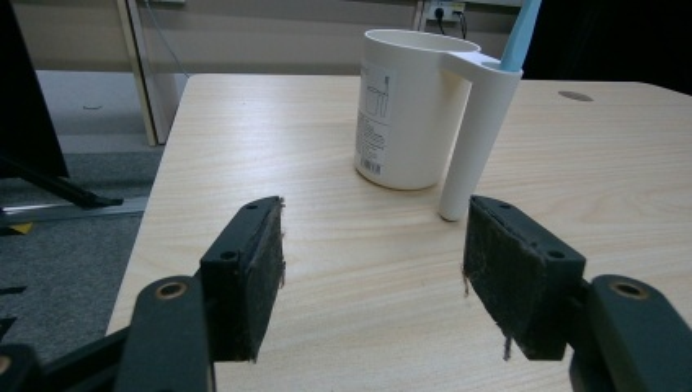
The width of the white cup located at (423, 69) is 9.0 centimeters.
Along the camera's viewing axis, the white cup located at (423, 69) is 20.7 centimeters out.
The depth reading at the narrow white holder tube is 17.8 centimeters.
